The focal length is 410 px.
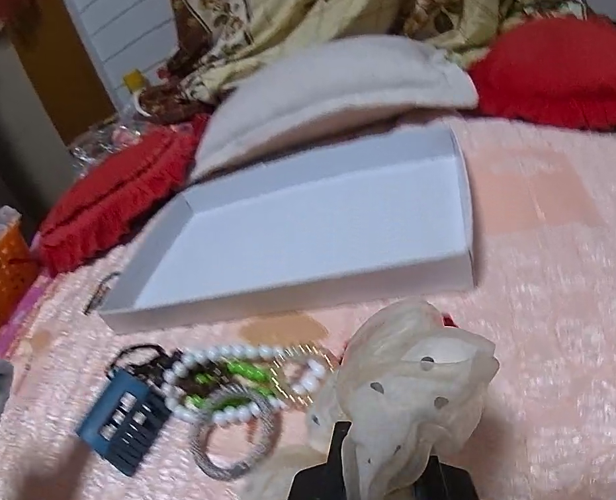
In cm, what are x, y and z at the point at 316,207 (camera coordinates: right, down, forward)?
(0.8, -4.3, 40.8)

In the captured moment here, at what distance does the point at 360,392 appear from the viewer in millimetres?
99

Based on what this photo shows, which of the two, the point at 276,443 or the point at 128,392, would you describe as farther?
the point at 128,392

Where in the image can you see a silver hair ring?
(233, 447)

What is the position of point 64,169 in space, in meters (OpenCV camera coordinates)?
(-1.074, -0.400, 1.551)

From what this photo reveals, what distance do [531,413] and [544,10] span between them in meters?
1.055

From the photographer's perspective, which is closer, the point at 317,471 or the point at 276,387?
the point at 317,471

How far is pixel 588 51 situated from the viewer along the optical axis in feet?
1.241

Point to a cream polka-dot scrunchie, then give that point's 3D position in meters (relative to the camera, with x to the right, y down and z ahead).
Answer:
(415, 384), at (0.026, 0.032, 0.092)

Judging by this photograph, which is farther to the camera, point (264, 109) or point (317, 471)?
point (264, 109)

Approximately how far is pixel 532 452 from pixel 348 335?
13.8 cm

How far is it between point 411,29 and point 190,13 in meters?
0.594

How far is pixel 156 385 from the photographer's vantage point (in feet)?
0.938

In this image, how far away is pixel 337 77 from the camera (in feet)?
1.634

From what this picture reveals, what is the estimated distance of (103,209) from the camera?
1.789ft

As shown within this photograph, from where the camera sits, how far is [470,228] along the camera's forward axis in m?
0.252

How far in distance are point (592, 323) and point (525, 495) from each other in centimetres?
11.2

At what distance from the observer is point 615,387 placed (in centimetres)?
15.5

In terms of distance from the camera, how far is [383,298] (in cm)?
26.8
